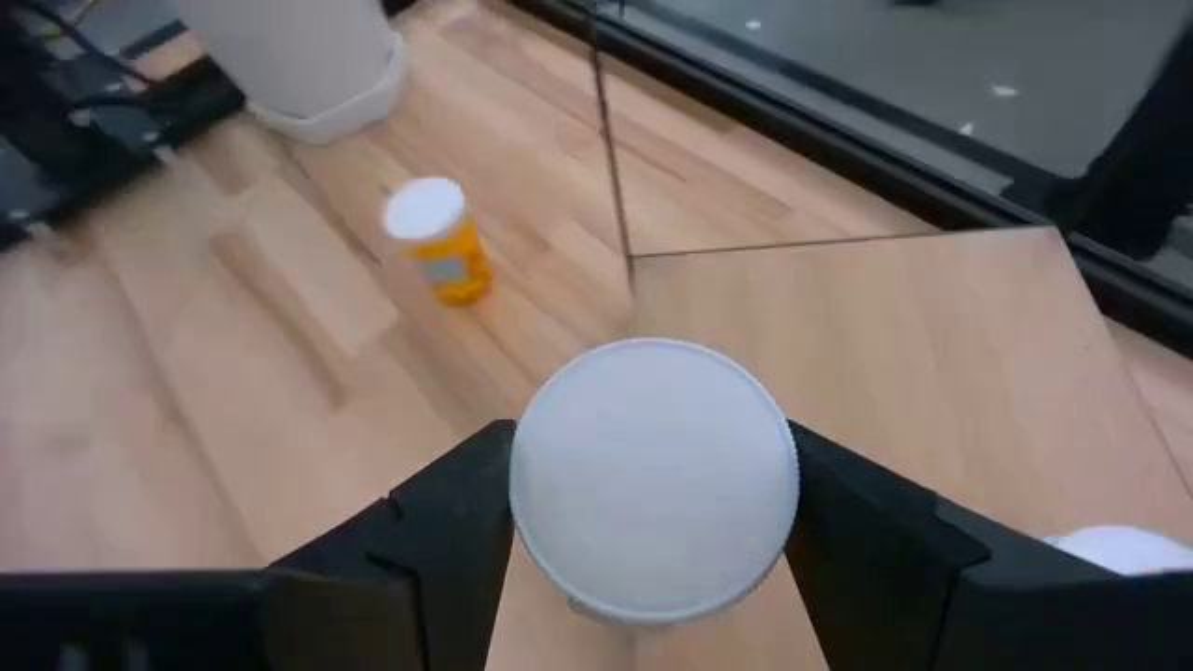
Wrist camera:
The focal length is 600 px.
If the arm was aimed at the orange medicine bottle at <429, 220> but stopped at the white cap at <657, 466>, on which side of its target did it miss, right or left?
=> Right
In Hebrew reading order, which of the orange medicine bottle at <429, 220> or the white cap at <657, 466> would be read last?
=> The orange medicine bottle
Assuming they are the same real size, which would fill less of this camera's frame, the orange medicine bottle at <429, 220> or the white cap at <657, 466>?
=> The orange medicine bottle
